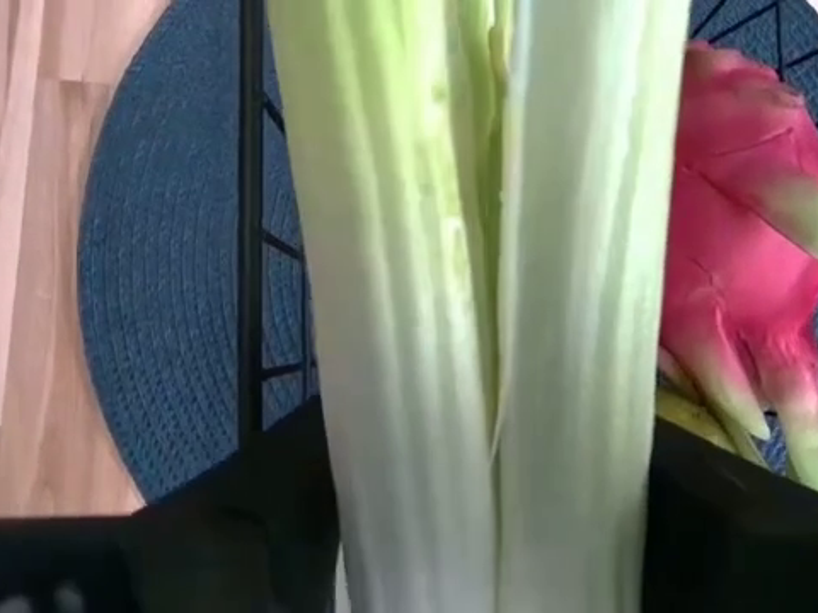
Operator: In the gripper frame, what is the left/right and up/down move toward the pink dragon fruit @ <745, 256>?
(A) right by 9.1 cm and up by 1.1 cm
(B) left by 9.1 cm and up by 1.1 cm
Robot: A
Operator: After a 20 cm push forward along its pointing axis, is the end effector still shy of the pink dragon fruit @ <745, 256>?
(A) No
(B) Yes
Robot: A
